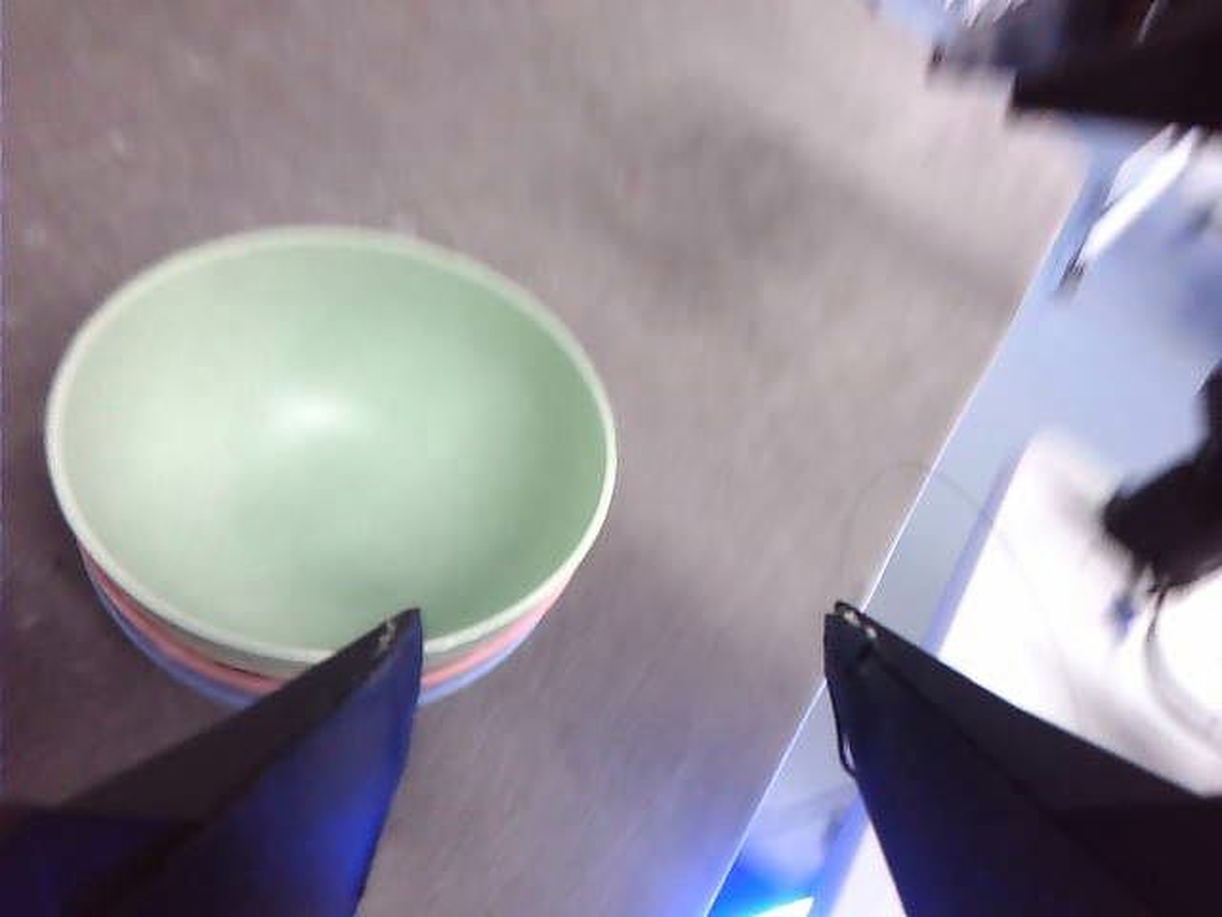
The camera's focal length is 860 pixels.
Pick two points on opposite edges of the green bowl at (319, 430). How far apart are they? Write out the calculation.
Real span ≈ 15.0 cm
Edge pixels: (50, 469), (609, 418)
Apparent span = sqrt((609 - 50)^2 + (469 - 418)^2) = 561 px
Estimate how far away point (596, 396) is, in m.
0.278
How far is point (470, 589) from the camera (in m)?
0.315
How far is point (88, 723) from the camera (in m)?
0.282
